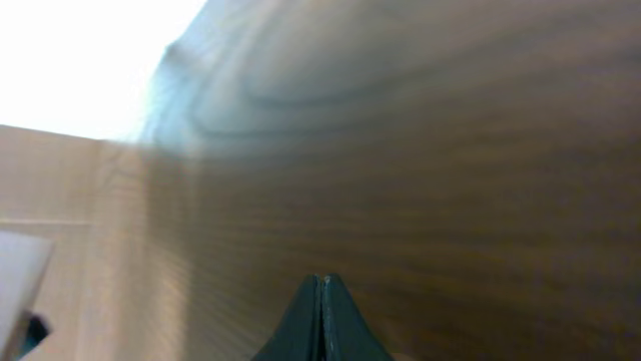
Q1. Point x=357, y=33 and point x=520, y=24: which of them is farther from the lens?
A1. point x=357, y=33

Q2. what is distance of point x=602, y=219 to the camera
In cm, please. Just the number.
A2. 6.2

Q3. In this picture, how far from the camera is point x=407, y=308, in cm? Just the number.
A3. 9.3

